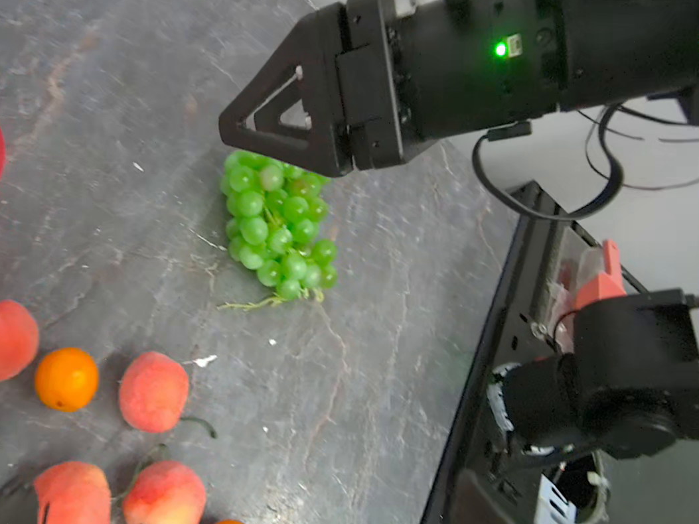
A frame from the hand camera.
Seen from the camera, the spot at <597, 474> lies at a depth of 0.473 m.
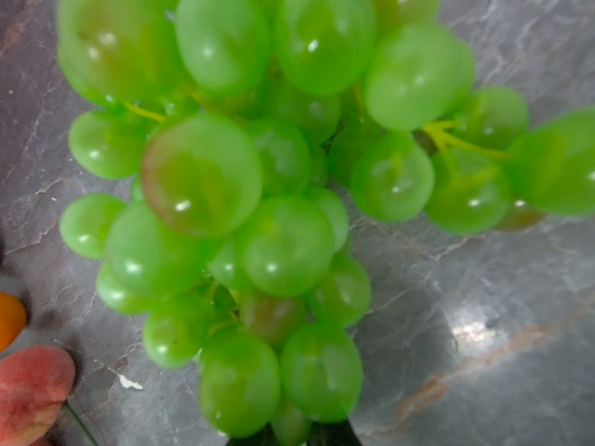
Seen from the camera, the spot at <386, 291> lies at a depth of 0.088 m.
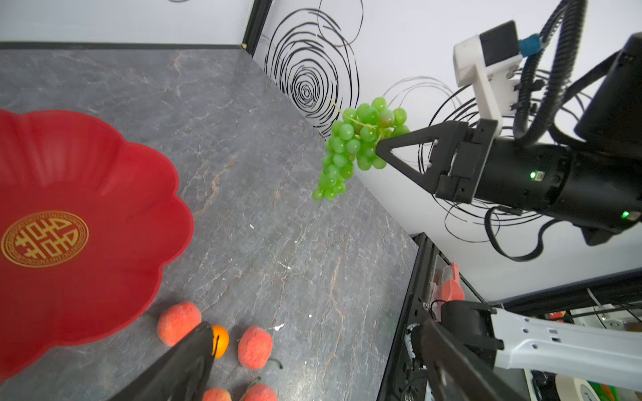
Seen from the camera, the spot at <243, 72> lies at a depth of 0.568 m.
